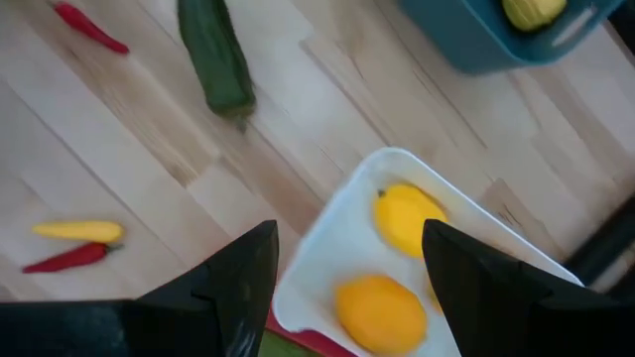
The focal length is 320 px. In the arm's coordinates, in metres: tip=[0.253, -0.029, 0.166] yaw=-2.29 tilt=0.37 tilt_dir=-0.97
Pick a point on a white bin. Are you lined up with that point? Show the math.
White bin: at (327, 238)
Spot straight below the gripper: (316, 202)
Error right in the picture ≈ 0.009 m
Error up in the picture ≈ -0.032 m
Picture right, in the arm's axes = (cos(yaw), sin(yaw)) = (cos(-2.29), sin(-2.29)) = (-0.659, -0.752)
Picture up, in the arm's axes = (-sin(yaw), cos(yaw)) = (0.752, -0.659)
Move = error right × picture right + error up × picture up = 0.009 × (-0.659, -0.752) + (-0.032) × (0.752, -0.659) = (-0.030, 0.014) m
Target = tip + move = (0.253, -0.029) + (-0.030, 0.014) = (0.223, -0.015) m
Length of the move = √((-0.030)² + 0.014²) = 0.033 m
Lined up (within 0.02 m)? 0.033 ≥ 0.02, so no
